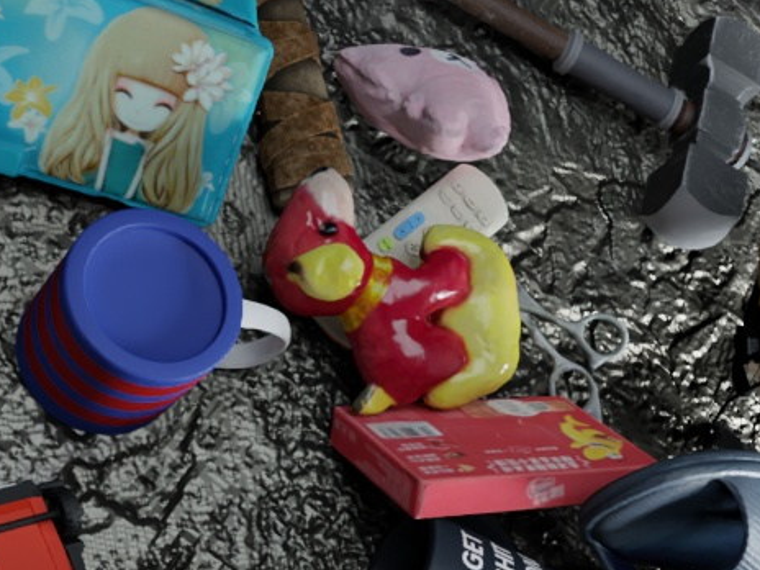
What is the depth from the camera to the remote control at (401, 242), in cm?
74.9
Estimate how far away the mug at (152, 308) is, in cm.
64.4
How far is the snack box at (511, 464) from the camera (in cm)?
71.3
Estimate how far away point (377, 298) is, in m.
0.669
